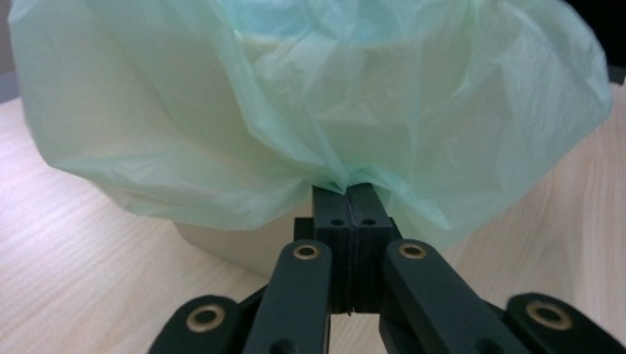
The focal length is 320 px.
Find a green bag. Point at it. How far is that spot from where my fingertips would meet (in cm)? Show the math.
Where the fingertips would meet: at (340, 198), depth ≈ 11.4 cm
Green bag: at (310, 96), depth ≈ 8.9 cm
Ahead = object depth - fingertip depth = 8.9 - 11.4 = -2.5 cm
Right of the fingertips ≈ -1.0 cm
Down from the fingertips ≈ -3.0 cm
Distance = sqrt(ahead^2 + right^2 + down^2) = sqrt((-2.5)^2 + (-1.0)^2 + (-3.0)^2) = 4.0 cm
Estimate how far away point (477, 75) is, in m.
0.092
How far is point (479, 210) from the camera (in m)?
0.112
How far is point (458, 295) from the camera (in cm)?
5.7
